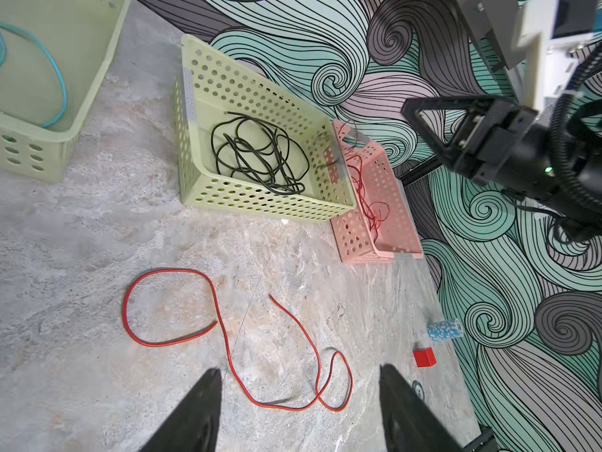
Could you tell me how far to the left or right the pale green rectangular basket at (218, 87) is from the fingers? Use a full sentence. Answer: Taken left-right from the claw, the pale green rectangular basket at (218, 87) is located 13.0 cm left.
Is the gripper going to be short of the pale green rectangular basket at (218, 87) even after moving 80 cm in the direction it points? Answer: no
Say whether I should move up or down, in my camera's view, to point at the pale green rectangular basket at (218, 87). Use a full sentence. Answer: In the wrist camera frame, the gripper points at the pale green rectangular basket at (218, 87) by going up.
